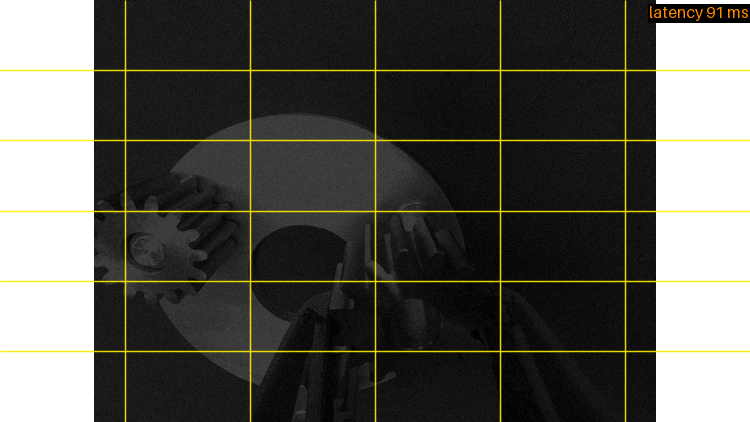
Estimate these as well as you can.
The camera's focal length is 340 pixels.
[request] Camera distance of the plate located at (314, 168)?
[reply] 12.6 cm
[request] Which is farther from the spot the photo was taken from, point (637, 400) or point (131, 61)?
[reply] point (637, 400)
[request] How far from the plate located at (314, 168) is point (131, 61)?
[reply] 7.5 cm
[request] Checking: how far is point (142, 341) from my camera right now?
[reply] 16.5 cm
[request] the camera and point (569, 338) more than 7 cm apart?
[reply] yep
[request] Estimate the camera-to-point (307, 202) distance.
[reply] 13.1 cm
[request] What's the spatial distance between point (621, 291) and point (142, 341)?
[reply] 23.2 cm
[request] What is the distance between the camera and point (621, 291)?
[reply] 15.6 cm
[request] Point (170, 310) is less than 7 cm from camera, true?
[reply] nope
